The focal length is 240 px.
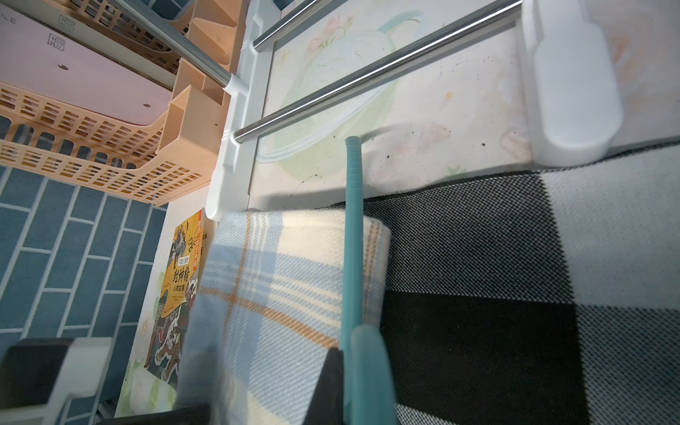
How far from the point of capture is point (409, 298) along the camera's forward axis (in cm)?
18.3

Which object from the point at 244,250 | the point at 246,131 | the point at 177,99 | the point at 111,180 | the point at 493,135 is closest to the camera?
the point at 493,135

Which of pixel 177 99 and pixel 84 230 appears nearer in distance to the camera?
pixel 177 99

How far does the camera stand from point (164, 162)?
373 millimetres

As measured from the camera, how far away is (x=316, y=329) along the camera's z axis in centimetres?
16.2

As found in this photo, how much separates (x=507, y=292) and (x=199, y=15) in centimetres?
58.3

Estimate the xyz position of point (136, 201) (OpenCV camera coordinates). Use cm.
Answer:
(-47.5, -4.1, 54.6)

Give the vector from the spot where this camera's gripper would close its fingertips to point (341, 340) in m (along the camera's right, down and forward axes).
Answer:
(-0.002, 0.005, 0.023)

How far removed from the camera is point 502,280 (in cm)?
15.4

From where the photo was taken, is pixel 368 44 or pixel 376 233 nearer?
pixel 376 233

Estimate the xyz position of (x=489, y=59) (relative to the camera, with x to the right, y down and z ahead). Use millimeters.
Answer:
(125, -129, 204)

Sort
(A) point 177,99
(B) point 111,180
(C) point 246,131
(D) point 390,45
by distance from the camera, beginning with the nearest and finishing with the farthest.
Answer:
1. (D) point 390,45
2. (C) point 246,131
3. (A) point 177,99
4. (B) point 111,180

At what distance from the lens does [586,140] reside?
0.403ft

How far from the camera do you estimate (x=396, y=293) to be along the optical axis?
18.9 cm

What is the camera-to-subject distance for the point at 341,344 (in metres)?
0.118

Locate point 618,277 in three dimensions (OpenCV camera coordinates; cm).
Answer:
(14.8, 2.8, 12.8)

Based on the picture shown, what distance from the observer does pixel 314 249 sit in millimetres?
179

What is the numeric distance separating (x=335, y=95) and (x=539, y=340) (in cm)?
25.8

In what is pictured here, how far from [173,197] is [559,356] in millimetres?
618

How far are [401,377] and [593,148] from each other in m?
0.173

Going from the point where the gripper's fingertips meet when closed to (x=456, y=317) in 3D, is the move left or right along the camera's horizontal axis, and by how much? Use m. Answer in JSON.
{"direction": "right", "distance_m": 0.077}

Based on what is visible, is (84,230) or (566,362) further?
(84,230)

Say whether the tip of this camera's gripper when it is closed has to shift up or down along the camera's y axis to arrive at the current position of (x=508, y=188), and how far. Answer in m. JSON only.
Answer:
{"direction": "up", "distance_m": 0.070}

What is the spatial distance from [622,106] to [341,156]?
0.208 metres

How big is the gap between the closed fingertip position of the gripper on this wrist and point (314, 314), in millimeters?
74

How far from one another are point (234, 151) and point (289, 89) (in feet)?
0.400

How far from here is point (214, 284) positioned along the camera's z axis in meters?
0.242
